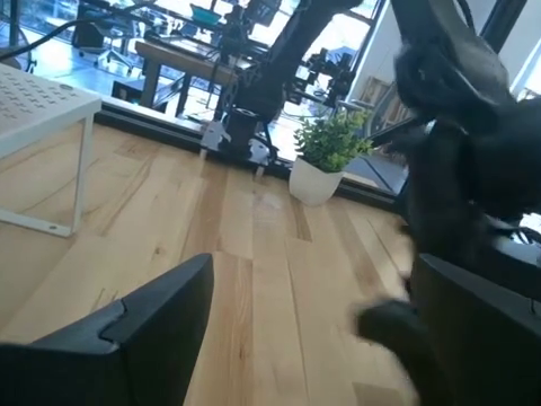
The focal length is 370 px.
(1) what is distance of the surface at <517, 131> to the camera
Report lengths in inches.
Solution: Roughly 8.2 inches
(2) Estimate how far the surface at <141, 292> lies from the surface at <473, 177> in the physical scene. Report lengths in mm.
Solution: Roughly 225 millimeters
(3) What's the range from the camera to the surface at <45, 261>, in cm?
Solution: Roughly 31.6 centimeters
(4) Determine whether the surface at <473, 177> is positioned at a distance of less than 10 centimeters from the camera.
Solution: No
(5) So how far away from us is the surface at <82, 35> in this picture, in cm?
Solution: Roughly 361.8 centimeters
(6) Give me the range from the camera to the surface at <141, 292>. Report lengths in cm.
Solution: Roughly 7.7 centimeters
